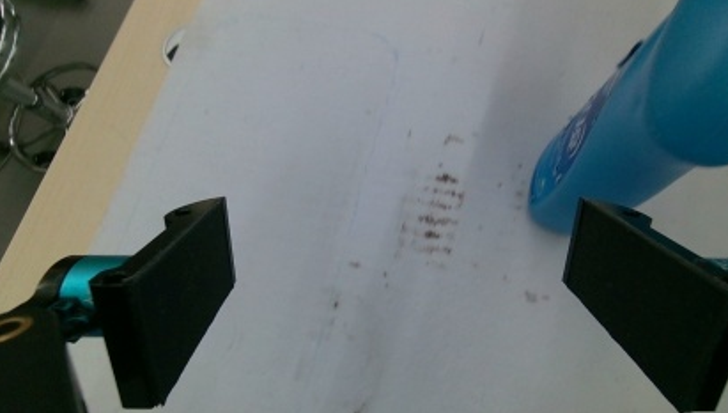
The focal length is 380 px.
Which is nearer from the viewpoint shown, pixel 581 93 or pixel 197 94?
pixel 581 93

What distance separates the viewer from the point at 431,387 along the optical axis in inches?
10.03

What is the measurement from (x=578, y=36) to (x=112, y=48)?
1.405 feet

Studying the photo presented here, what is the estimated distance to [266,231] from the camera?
0.29m

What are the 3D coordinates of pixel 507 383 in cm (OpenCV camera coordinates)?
(9.4, 11.7, 25.1)

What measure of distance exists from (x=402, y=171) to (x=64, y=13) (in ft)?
4.71

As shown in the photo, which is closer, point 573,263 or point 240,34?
point 573,263

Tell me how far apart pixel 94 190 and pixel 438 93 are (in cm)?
30.8

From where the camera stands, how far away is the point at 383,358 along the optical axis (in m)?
0.26

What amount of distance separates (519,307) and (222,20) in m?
0.35

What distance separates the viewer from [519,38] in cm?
31.4

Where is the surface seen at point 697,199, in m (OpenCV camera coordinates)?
(0.234, -0.005, 0.268)

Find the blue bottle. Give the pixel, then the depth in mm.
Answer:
(636,119), 159 mm

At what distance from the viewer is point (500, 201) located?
28.2 cm

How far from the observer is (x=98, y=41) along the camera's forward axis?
114.2 cm

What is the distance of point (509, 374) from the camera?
0.25 meters

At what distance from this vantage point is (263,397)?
0.26m

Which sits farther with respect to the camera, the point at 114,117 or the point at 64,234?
the point at 114,117
